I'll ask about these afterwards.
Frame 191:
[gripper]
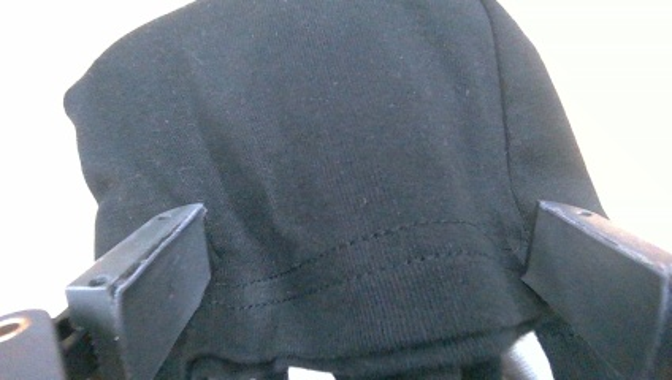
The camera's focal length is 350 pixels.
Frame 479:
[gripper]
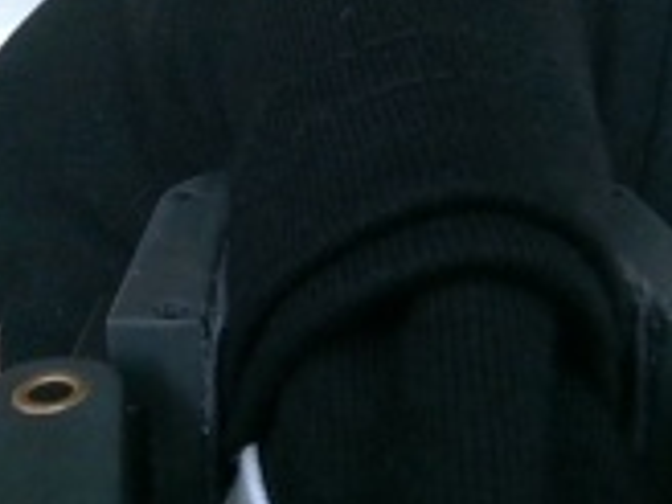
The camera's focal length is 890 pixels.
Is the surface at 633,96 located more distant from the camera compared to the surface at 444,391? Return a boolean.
True
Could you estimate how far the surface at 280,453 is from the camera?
Around 0.071 m.
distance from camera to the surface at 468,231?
Around 0.072 m.
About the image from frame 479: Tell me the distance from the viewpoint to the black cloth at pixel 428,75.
Around 0.080 m.
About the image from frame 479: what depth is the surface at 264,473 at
Around 0.072 m.
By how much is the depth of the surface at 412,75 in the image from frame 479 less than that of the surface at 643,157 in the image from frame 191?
0.056 m.
